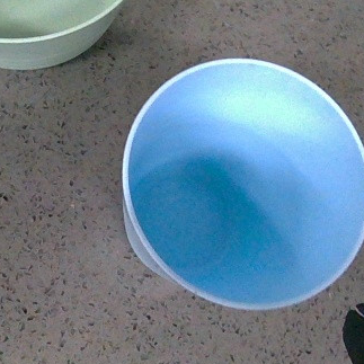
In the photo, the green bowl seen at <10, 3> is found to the left of the gripper.
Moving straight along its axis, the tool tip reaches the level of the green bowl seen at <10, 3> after 170mm.
